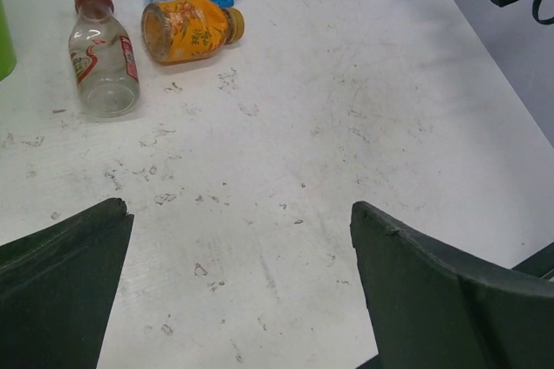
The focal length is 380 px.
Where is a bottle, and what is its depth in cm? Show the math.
Location: (99, 46)
Endpoints: (71, 57), (130, 43)
Size in the image = √((130 − 71)² + (57 − 43)²) = 61 px
Real size ≈ 5.8 cm
Distance from the camera = focal length × real size ÷ size in the image = 380 × 5.8 ÷ 61 = 36.1 cm
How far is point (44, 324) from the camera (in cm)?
8.9
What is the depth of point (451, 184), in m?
0.517
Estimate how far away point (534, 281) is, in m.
0.074
